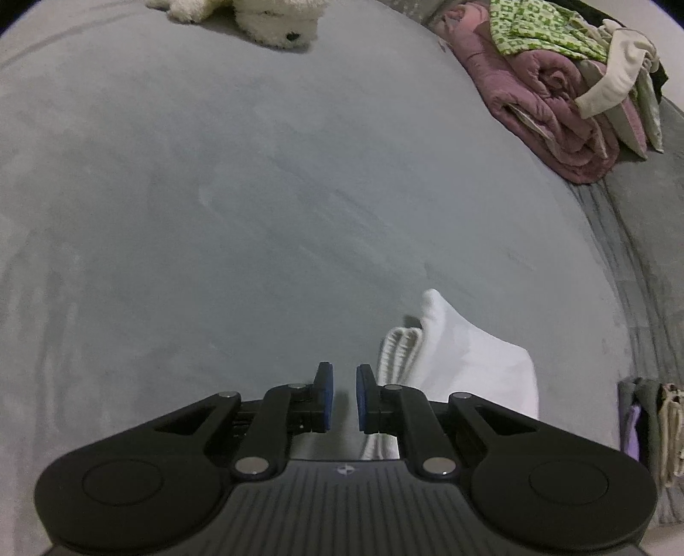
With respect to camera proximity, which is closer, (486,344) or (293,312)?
(293,312)

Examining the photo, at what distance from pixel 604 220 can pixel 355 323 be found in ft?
3.310

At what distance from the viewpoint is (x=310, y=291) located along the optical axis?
0.197m

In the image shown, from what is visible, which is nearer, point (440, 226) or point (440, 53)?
point (440, 226)

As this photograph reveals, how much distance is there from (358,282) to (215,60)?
27.9 centimetres

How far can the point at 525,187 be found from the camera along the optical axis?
53.8 cm

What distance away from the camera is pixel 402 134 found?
0.352m

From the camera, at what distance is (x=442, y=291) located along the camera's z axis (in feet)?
0.867

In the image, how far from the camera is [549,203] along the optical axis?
1.957ft

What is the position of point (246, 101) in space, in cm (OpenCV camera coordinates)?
(-9.0, -17.5, 24.2)

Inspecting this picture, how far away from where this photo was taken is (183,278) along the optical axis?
159 millimetres

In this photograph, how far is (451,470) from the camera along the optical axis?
2.17 inches

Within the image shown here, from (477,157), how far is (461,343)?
384 millimetres

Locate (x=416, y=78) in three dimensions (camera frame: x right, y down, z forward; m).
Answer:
(0.138, -0.418, 0.503)

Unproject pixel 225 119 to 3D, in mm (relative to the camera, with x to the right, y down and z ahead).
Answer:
(-99, -143, 219)

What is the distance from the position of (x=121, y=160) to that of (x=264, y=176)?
0.351 feet

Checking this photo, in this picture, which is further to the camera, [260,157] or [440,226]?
[440,226]

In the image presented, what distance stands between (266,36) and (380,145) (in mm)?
217

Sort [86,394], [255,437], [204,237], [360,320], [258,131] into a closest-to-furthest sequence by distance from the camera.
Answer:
[255,437] → [86,394] → [204,237] → [360,320] → [258,131]

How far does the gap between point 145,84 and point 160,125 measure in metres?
0.066

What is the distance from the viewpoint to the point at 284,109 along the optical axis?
26.2cm

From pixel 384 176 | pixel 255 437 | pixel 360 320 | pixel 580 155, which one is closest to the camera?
pixel 255 437

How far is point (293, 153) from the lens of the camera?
9.50 inches
